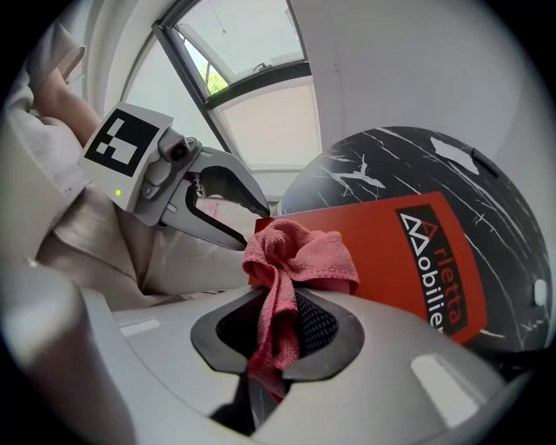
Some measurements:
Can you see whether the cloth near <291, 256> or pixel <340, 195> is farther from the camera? Pixel <340, 195>
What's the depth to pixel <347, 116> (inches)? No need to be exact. Approx. 18 in
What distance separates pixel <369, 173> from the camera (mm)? Approx. 195 mm
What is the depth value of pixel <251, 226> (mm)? Approx. 1224 mm
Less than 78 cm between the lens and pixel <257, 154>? No
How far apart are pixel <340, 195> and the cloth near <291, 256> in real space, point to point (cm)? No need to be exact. Approx. 14 cm
